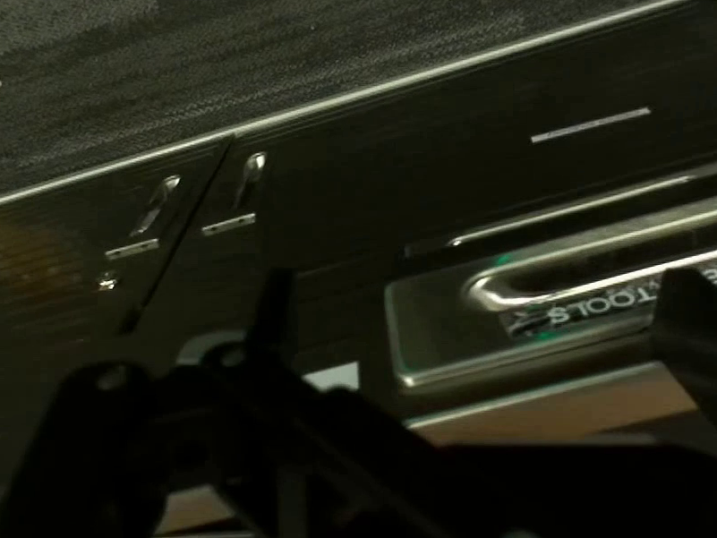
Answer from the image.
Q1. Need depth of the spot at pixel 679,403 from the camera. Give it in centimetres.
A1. 21.5 cm or so.

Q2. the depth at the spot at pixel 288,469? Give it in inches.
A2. About 3.7 in from the camera.

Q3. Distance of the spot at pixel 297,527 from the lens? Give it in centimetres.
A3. That's 9.9 cm.

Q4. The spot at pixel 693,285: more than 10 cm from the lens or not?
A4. yes

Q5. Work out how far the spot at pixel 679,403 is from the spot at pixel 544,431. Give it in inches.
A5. Estimated: 1.7 in.

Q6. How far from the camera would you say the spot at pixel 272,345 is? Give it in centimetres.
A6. Estimated at 12.3 cm.

